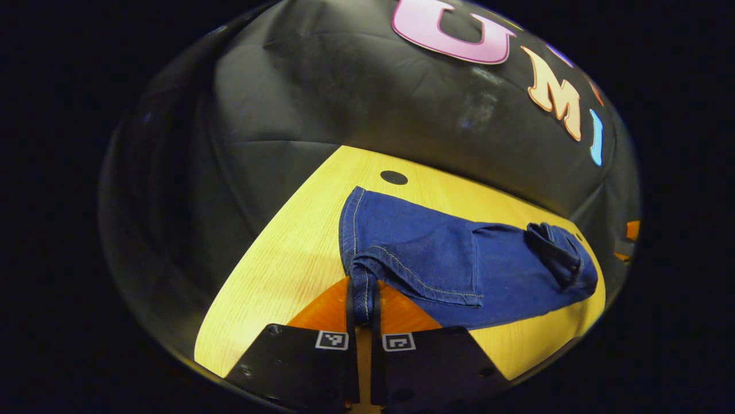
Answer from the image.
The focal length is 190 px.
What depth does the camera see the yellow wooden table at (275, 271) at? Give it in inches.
about 5.3 in
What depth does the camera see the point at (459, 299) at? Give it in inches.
about 5.3 in
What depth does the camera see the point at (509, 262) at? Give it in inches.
about 7.3 in
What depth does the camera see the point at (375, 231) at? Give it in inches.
about 7.8 in
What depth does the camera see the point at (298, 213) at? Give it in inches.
about 7.9 in
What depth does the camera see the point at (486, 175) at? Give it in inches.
about 16.1 in
